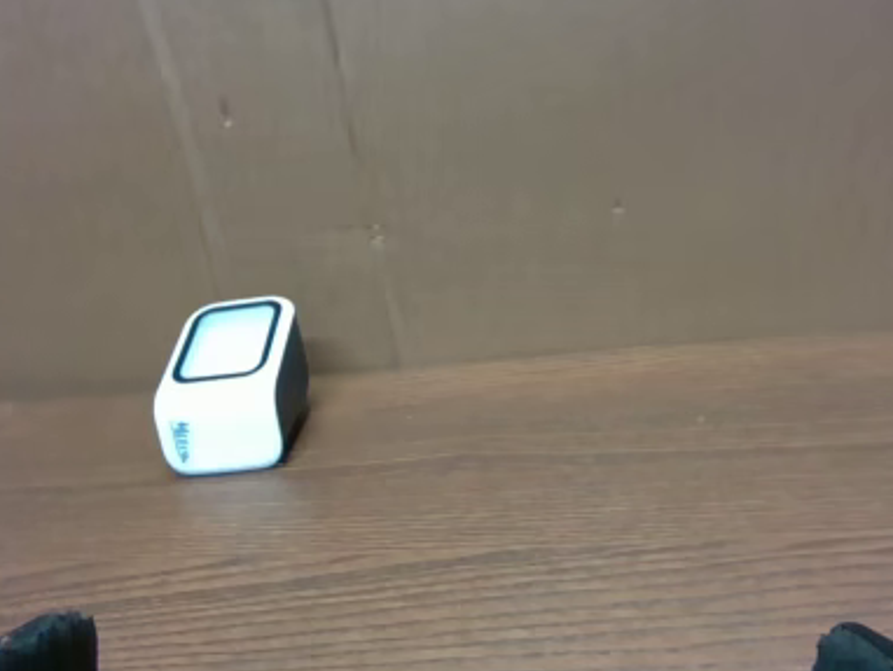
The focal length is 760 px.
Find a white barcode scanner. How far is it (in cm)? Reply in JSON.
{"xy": [234, 386], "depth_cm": 52.3}
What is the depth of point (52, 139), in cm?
63.6
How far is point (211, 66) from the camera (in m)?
0.587
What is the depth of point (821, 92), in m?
0.526
